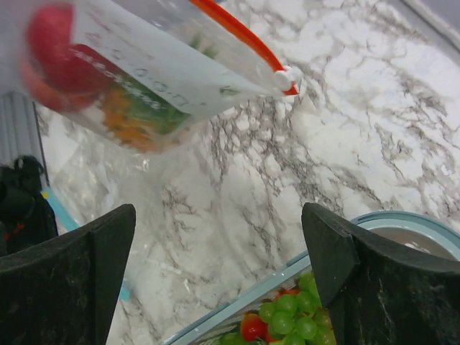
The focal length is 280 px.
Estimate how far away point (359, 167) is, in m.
0.413
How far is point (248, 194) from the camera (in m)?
0.430
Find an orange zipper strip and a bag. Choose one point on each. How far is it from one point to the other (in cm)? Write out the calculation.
Orange zipper strip: pixel (235, 24), depth ≈ 18.6 cm
Bag: pixel (138, 70), depth ≈ 21.0 cm
Gap in the image plane ≈ 7.5 cm
Depth gap = 21.0 - 18.6 = 2.4 cm
Distance = sqrt(gap in the image plane^2 + depth gap^2) = sqrt(7.5^2 + 2.4^2) = 7.9 cm
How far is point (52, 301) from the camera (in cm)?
7.8
